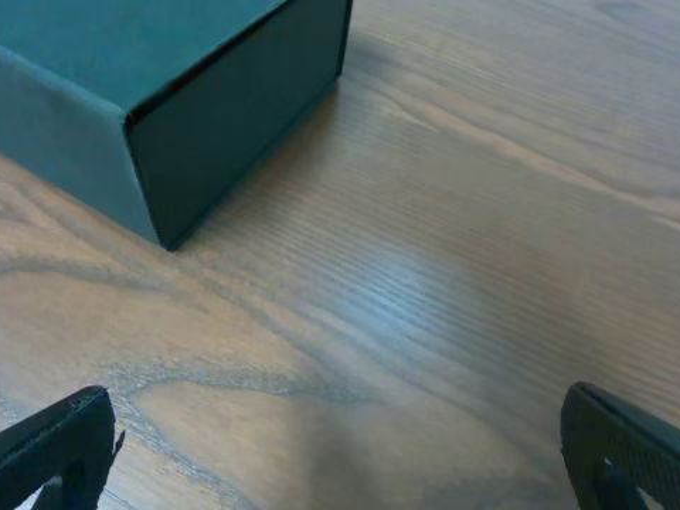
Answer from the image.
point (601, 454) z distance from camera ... 8.0 centimeters
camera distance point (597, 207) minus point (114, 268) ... 6.5 centimeters
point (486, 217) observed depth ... 26.3 centimeters
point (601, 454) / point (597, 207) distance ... 23.6 centimeters
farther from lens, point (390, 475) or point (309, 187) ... point (309, 187)
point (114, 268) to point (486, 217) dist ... 19.8 centimeters
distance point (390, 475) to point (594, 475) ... 11.3 centimeters
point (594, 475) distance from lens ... 8.3 centimeters
